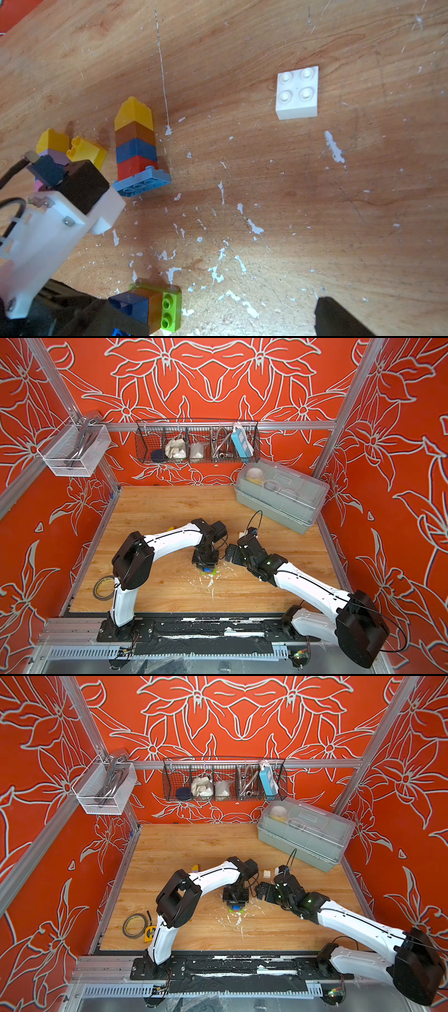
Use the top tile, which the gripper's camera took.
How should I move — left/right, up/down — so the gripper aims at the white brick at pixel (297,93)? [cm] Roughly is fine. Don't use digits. seven centimetres to the right, then seven centimetres up
